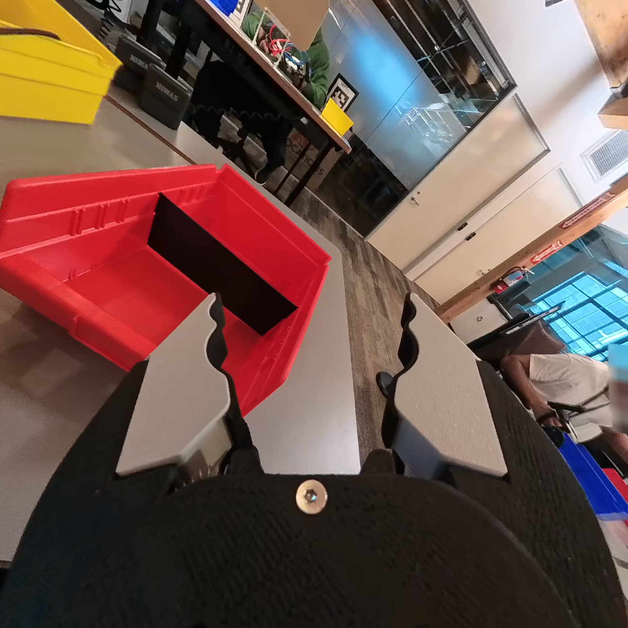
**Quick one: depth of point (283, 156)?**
2201 mm

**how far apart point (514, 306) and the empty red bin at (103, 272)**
5456 mm

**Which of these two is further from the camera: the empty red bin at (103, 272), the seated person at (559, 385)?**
the seated person

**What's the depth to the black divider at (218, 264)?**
316 mm

